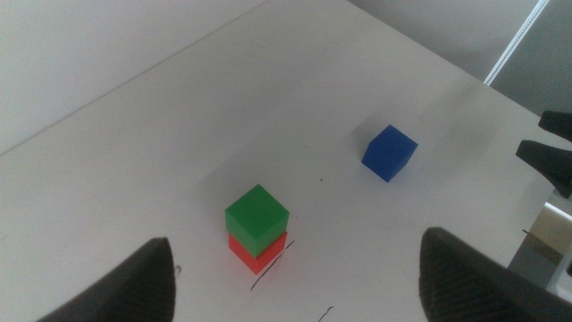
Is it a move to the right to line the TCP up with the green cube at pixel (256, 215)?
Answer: No.
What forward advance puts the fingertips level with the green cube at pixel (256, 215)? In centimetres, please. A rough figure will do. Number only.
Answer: 28
